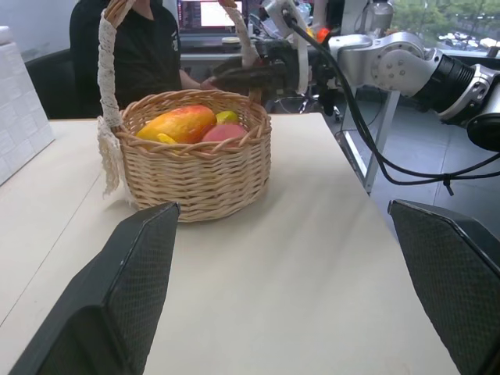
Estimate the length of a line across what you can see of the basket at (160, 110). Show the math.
Actual size ≈ 17.5 cm
Opposite edges: (103, 109), (266, 112)
Size in the image = √((266 - 103)² + (112 - 109)²) = 163 px
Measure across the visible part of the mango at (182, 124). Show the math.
Actual size ≈ 8.3 cm
Opposite edges: (148, 124), (215, 124)
Size in the image = 215 - 148 = 67 px
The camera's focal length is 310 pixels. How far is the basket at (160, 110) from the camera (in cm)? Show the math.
Depth = focal length × actual size / size in the image = 310 × 17.5 / 163 = 33.3 cm
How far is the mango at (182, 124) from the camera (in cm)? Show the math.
Depth = focal length × actual size / size in the image = 310 × 8.3 / 67 = 38.4 cm
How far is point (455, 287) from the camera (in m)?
0.071
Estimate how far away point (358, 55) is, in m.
0.337
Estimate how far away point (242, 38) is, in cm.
34.4
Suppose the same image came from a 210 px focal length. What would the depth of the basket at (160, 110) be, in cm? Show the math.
Depth = focal length × actual size / size in the image = 210 × 17.5 / 163 = 22.5 cm
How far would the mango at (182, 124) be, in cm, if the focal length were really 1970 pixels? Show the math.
Depth = focal length × actual size / size in the image = 1970 × 8.3 / 67 = 244.0 cm
